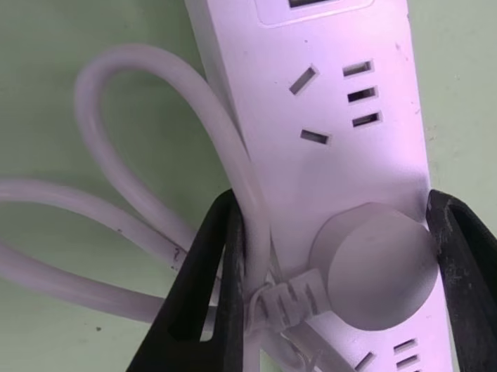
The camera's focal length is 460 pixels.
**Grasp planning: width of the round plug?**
34 millimetres

